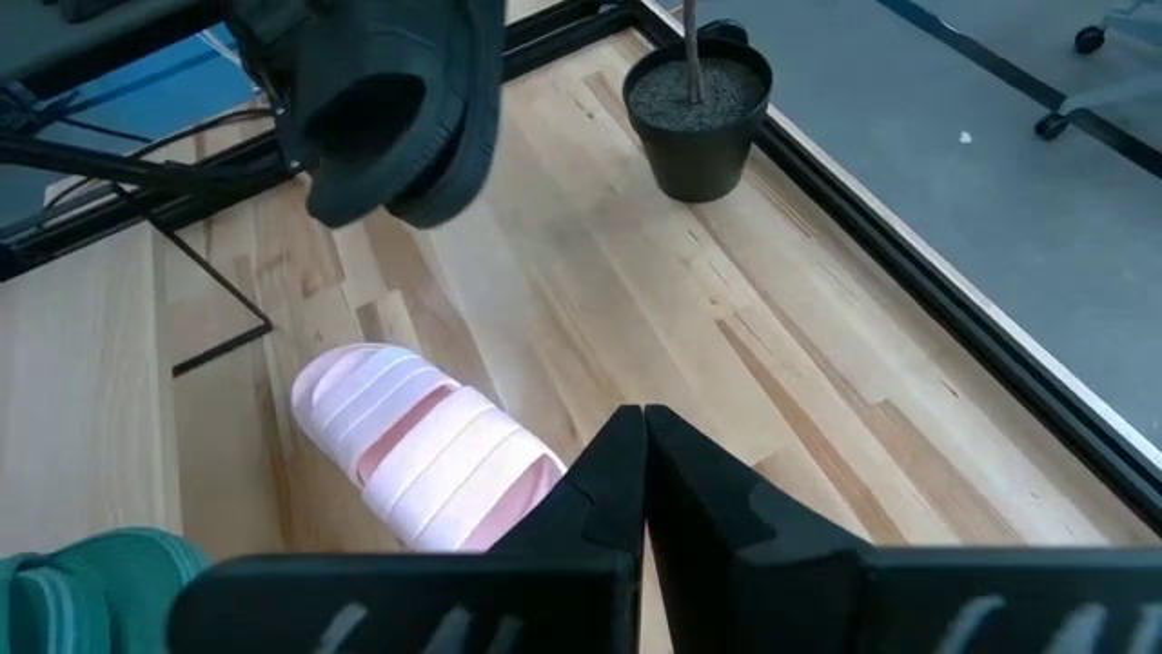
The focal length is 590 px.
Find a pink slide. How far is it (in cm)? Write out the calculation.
Pixel: (454, 473)
Edges: (363, 497), (466, 387)
Size in pixels = sqrt((466 - 363)^2 + (497 - 387)^2) = 151 px
Actual size ≈ 9.0 cm
Depth = focal length * actual size / size in pixels = 590 * 9.0 / 151 = 35.2 cm
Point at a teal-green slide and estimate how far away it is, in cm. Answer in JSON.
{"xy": [91, 593], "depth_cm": 24.0}
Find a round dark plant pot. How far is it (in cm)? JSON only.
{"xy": [696, 151], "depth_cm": 48.7}
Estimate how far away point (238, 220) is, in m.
0.653
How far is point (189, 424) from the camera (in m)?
0.513
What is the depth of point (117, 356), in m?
0.364
